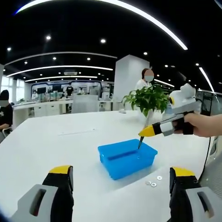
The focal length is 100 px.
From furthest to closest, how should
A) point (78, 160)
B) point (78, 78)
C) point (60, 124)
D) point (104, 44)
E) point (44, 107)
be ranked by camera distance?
point (78, 78) > point (104, 44) > point (44, 107) > point (60, 124) > point (78, 160)

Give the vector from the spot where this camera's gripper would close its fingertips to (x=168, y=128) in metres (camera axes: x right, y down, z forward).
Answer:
(0.122, -0.029, 0.097)

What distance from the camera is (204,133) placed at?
6.04 inches

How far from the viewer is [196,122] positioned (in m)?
0.168

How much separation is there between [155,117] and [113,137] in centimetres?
70.3

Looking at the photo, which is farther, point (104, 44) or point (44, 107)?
point (104, 44)

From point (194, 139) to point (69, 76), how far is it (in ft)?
18.674

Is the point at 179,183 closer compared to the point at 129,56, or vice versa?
the point at 179,183

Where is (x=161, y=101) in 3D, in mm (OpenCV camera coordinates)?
(390, -85, 693)

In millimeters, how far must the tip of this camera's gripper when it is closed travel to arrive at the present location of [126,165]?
132

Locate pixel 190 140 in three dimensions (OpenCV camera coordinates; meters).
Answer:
(0.482, 0.172, 0.426)

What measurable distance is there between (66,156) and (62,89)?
5.394 m

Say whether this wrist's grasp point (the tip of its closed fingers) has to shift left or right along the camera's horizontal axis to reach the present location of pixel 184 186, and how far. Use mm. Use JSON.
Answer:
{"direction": "right", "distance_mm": 43}

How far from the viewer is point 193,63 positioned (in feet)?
7.509

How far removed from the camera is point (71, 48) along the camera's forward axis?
2.819m

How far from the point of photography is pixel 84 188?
0.613 ft

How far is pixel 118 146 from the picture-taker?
333mm

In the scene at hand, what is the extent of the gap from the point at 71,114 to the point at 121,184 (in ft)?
3.151

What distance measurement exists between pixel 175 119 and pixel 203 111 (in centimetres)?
541.6

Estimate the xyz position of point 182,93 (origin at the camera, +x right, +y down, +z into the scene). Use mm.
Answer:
(181, -51, 199)

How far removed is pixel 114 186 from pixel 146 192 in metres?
0.086

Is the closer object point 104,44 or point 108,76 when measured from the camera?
point 104,44

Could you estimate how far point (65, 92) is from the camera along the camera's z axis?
4.917 m

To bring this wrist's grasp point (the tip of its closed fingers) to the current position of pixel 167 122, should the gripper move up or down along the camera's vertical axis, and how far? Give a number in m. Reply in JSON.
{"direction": "up", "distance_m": 0.044}

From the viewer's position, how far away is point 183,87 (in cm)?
19.8

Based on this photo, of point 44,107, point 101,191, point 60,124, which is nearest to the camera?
point 101,191

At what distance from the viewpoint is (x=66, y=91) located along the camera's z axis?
4.925 meters
